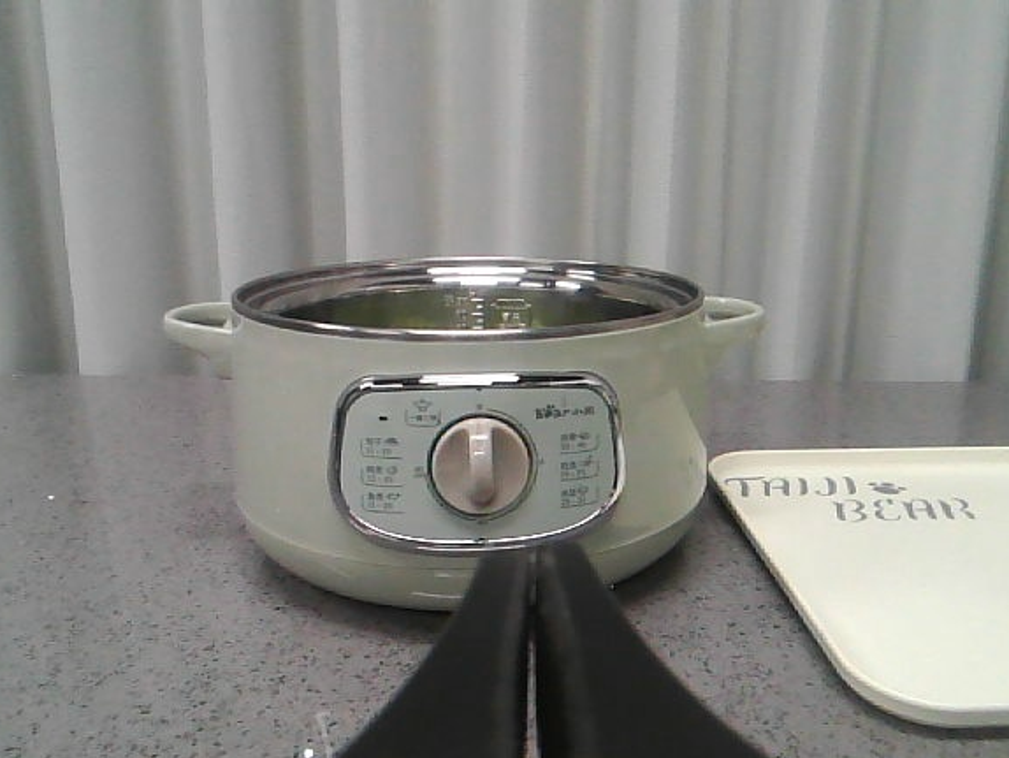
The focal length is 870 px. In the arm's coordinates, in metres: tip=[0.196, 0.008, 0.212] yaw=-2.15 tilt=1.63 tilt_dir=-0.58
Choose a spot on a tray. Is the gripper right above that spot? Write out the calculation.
Tray: pixel (943, 572)
Where the gripper would land: below the image
Gap right in the image ~ 0.207 m
Gap up in the image ~ 0.269 m
Image right, in the arm's axes = (cos(yaw), sin(yaw)) = (cos(-2.15), sin(-2.15)) = (-0.547, -0.837)
Image up, in the arm's axes = (-sin(yaw), cos(yaw)) = (0.837, -0.547)
Move = gap right * image right + gap up * image up = 0.207 * (-0.547, -0.837) + 0.269 * (0.837, -0.547) = (0.112, -0.320) m
New position = tip + move = (0.196, 0.008) + (0.112, -0.320) = (0.308, -0.312) m
Distance to move = sqrt(0.112**2 + (-0.320)**2) = 0.339 m
Lined up (within 0.02 m)? 0.339 >= 0.02, so no
